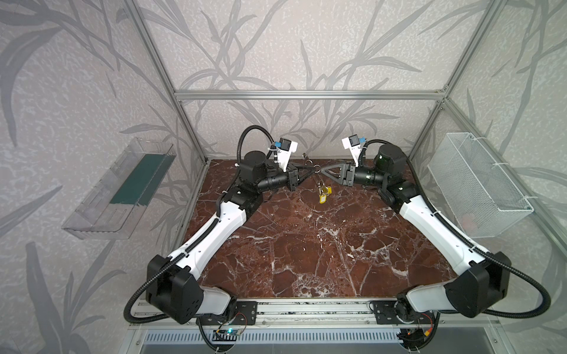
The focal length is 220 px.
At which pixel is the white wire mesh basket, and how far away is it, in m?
(480, 205), 0.790 m
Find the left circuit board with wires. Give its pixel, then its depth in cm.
(237, 324), 72.3 cm
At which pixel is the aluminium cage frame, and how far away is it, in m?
(557, 224), 0.565 m
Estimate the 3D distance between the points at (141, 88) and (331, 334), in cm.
109.1
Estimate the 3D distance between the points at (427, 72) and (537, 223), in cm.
66.8
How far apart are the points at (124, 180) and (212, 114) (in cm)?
50.2
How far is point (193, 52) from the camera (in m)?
0.852
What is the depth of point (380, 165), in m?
0.582
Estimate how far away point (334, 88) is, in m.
0.976
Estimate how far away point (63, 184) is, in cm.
52.9
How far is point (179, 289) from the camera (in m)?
0.399
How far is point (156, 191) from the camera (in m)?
0.692
